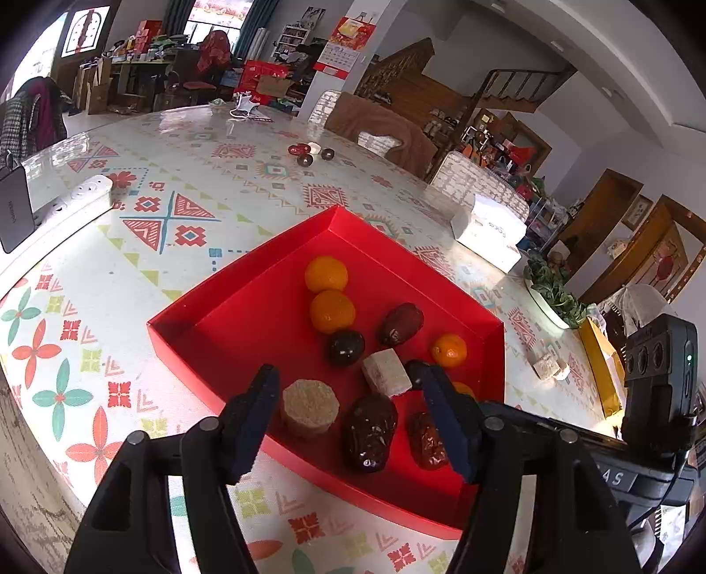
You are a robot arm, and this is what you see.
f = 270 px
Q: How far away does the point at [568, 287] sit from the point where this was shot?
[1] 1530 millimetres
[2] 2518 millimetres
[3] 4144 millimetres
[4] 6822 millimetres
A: [2]
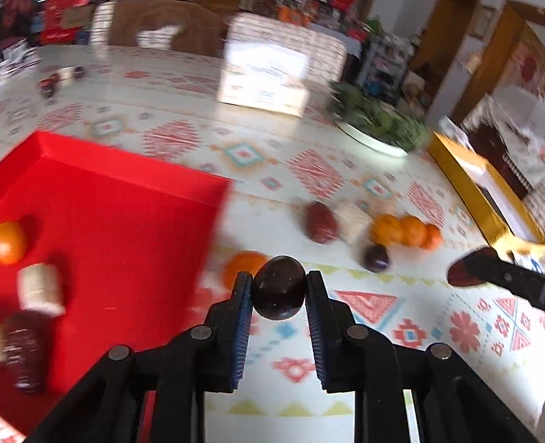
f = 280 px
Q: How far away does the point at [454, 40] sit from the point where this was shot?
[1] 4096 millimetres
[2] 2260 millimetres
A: [2]
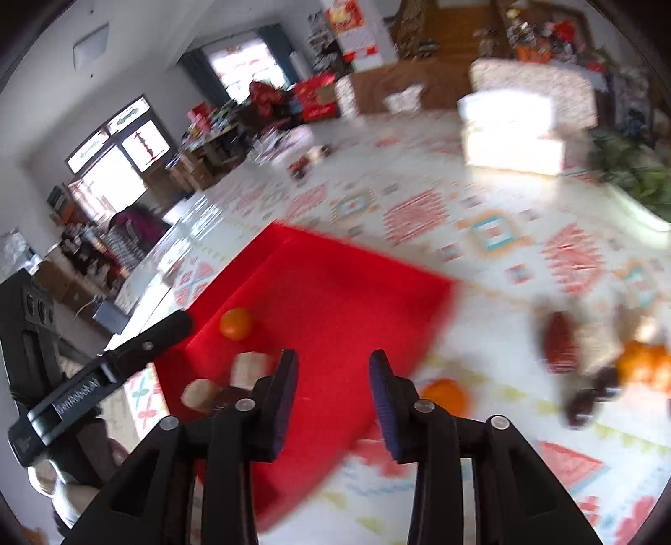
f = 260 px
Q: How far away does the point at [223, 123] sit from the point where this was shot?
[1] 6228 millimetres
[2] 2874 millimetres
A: [2]
